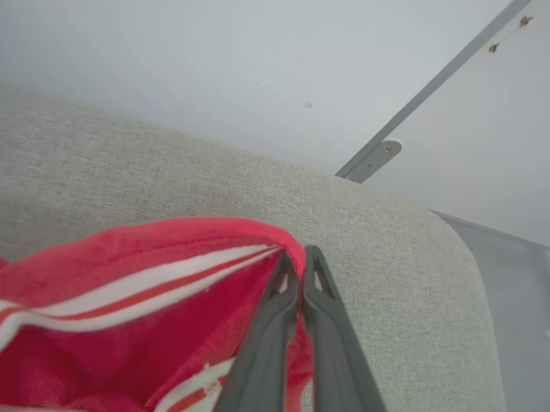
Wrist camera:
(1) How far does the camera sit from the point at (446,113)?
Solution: 36.8 cm
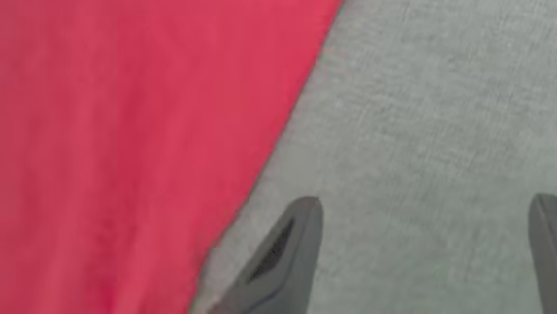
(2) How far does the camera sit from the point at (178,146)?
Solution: 22.7 cm
